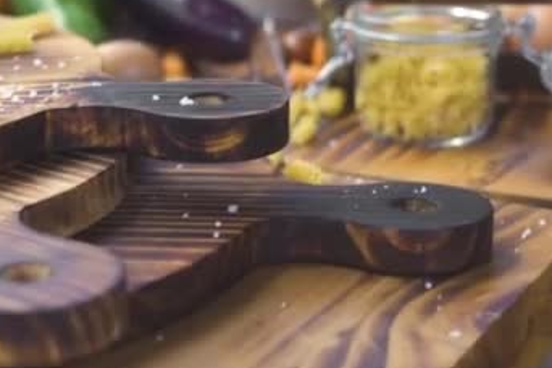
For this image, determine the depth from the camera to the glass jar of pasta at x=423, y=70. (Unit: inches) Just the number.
55.9
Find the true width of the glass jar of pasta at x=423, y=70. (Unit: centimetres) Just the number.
9.5
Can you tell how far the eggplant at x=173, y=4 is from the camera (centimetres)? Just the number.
169.3
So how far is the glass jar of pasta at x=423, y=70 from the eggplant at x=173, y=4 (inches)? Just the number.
12.8
